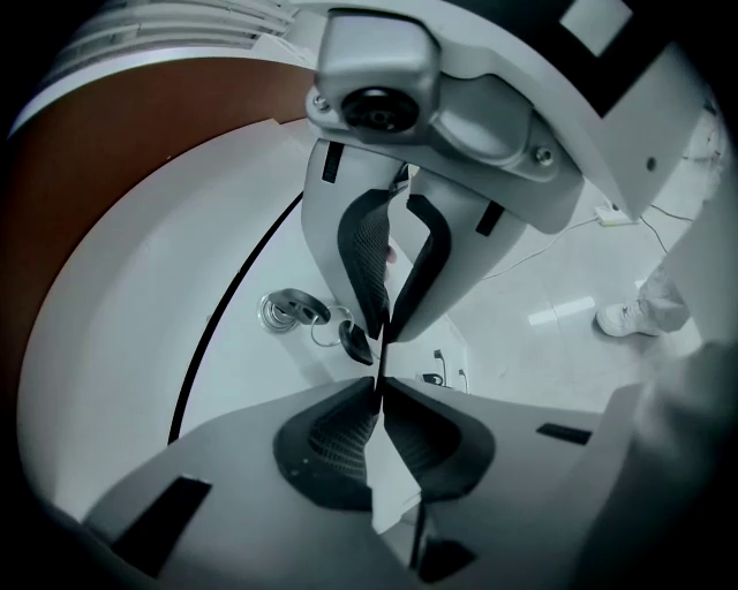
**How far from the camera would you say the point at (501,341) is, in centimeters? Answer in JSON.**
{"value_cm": 46.0}

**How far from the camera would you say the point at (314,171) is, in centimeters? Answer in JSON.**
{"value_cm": 8.0}

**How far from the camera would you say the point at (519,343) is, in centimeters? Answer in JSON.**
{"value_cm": 43.5}

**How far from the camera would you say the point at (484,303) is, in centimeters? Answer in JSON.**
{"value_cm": 52.1}

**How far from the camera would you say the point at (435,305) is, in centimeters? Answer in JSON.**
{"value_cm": 10.6}

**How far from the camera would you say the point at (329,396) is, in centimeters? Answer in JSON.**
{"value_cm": 6.4}

